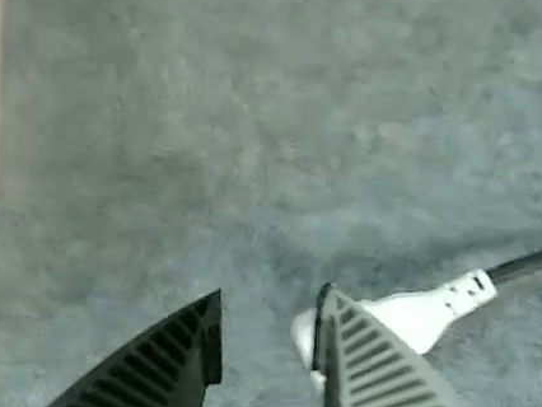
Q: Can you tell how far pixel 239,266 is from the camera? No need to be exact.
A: I'd say 9 inches.
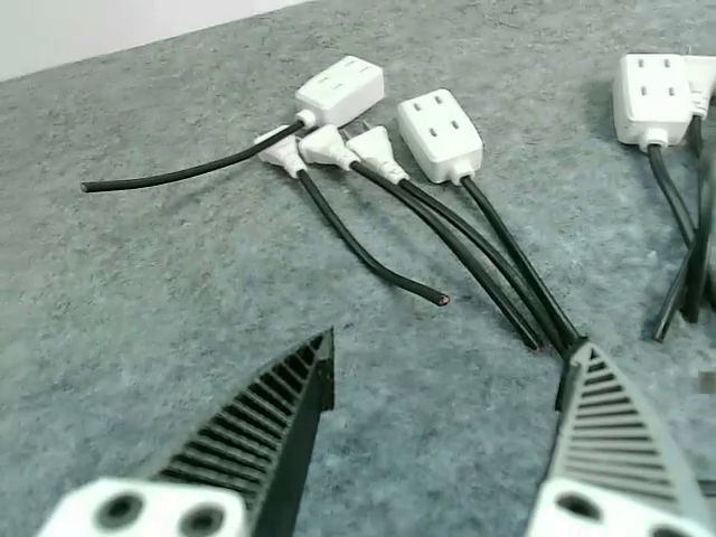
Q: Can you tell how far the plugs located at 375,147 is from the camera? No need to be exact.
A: I'd say 10 inches.
